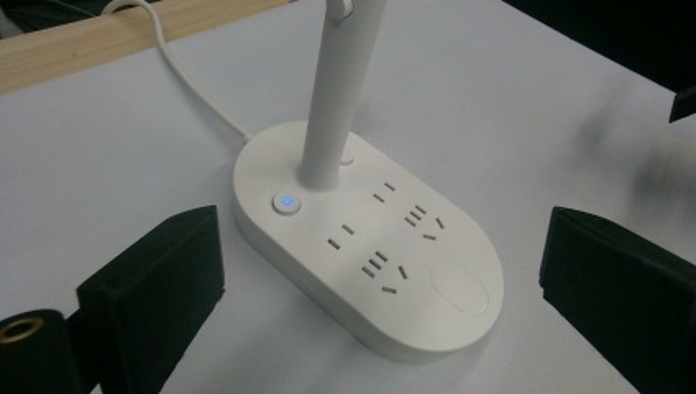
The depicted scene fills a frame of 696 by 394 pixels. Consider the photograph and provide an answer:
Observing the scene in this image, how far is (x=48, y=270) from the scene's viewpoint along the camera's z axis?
18.5 cm

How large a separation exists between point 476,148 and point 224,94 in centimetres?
22.0

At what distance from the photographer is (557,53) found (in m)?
0.46

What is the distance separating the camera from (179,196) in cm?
22.5

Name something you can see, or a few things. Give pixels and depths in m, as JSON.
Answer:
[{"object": "lit blue button", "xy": [284, 202], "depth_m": 0.201}]

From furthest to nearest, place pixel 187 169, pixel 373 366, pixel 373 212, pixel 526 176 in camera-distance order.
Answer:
pixel 526 176 → pixel 187 169 → pixel 373 212 → pixel 373 366

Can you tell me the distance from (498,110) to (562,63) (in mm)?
170

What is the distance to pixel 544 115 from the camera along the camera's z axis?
14.49 inches

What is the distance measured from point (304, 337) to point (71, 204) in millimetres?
157

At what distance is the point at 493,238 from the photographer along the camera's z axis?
0.26 m

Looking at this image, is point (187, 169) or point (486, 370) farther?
point (187, 169)

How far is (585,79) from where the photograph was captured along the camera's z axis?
0.43m

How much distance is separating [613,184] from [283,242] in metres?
0.31

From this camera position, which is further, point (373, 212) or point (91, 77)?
point (91, 77)

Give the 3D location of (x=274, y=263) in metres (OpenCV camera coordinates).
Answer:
(-0.042, 0.038, 0.207)

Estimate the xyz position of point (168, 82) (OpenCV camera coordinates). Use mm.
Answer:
(-143, -91, 282)

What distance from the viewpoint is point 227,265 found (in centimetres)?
20.7

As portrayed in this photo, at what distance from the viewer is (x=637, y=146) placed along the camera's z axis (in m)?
0.37
